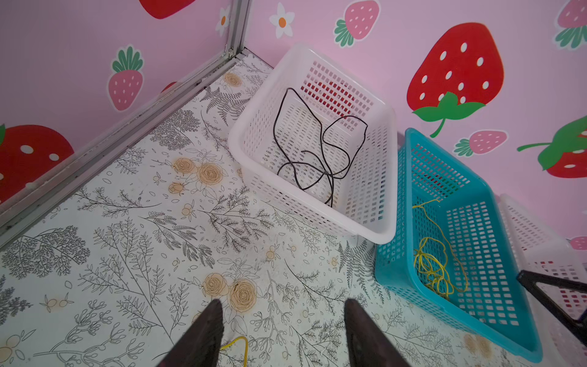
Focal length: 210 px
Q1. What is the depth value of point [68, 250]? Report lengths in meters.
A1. approximately 0.230m

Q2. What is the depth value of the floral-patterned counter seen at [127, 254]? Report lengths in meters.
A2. approximately 0.250m

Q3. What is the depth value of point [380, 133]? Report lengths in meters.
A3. approximately 0.448m

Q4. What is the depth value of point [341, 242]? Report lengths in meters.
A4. approximately 0.380m

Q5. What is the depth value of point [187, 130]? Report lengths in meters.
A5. approximately 0.355m

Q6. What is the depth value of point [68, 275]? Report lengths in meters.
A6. approximately 0.222m

